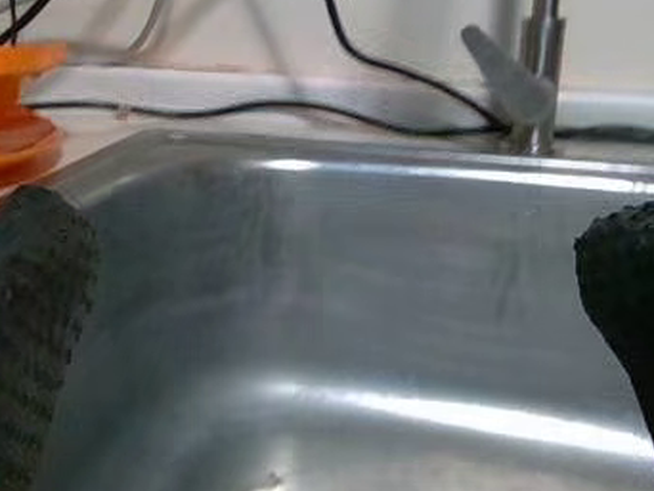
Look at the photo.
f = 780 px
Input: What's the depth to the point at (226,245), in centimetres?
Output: ~49.7 centimetres
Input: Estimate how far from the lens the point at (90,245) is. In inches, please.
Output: ~3.9 inches
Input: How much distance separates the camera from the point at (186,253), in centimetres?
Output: ~47.9 centimetres
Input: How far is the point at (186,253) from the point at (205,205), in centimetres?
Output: ~3.2 centimetres
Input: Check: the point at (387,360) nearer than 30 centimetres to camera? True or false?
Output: false
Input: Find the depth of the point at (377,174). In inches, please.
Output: ~19.7 inches
